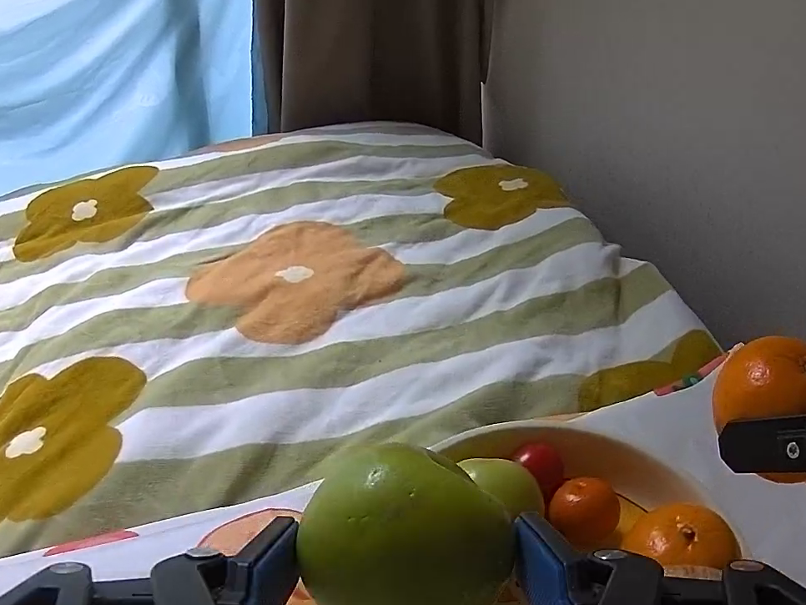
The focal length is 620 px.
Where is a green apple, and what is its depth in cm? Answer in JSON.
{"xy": [403, 544], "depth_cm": 12.5}
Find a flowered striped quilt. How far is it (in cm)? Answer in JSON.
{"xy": [219, 310], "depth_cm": 76.1}
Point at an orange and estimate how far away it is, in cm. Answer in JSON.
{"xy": [774, 385], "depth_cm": 18.8}
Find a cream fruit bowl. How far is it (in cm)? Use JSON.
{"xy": [628, 456], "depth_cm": 32.9}
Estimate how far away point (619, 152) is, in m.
1.041
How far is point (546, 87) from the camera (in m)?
1.159
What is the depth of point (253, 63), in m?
1.305
